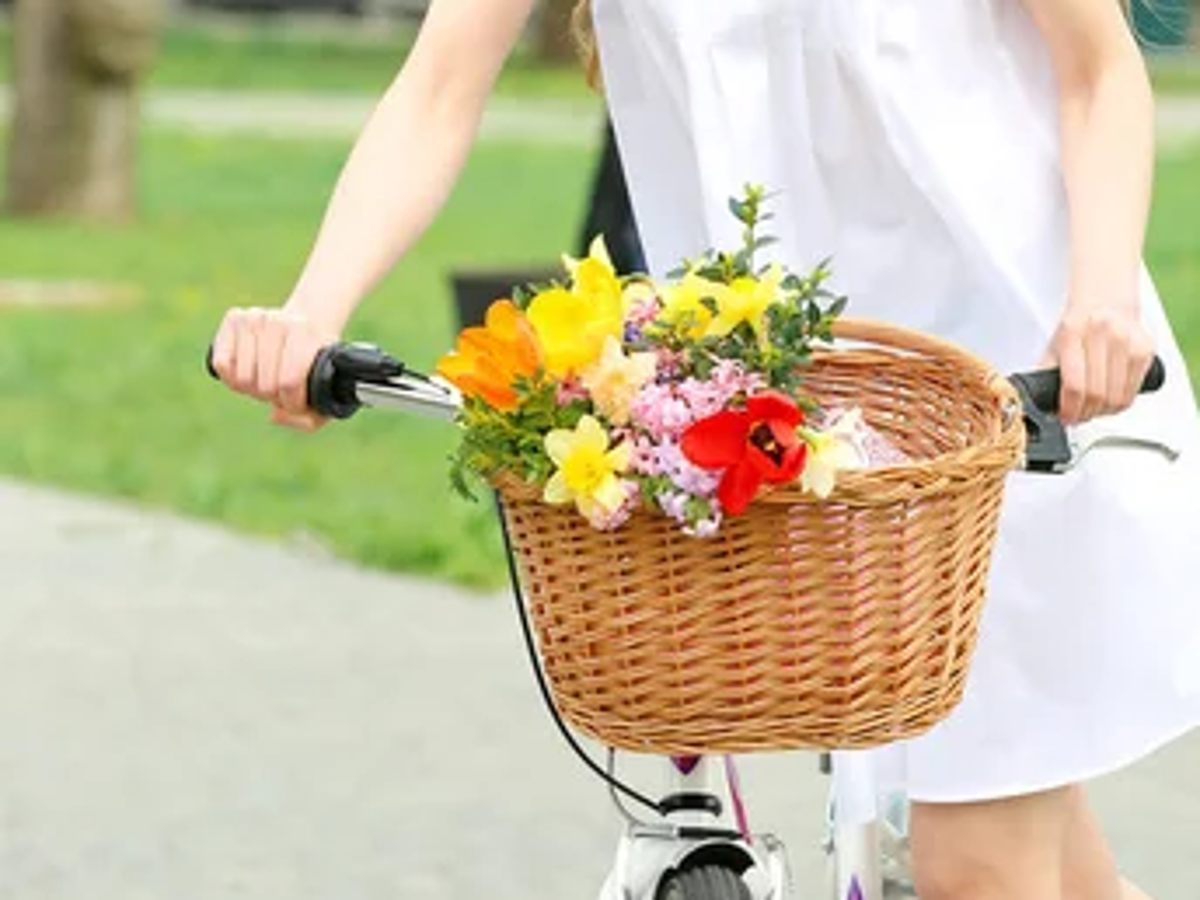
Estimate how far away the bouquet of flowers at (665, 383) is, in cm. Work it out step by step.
Endpoints: (455, 456), (835, 325)
Physical span ≈ 29.9 cm
Span in the image = sqrt((835 - 455)^2 + (456 - 325)^2) = 402 px
Focal length ≈ 6290 px
Distance = focal length * physical span / span in the image = 6290 * 29.9 / 402 = 467.8 cm
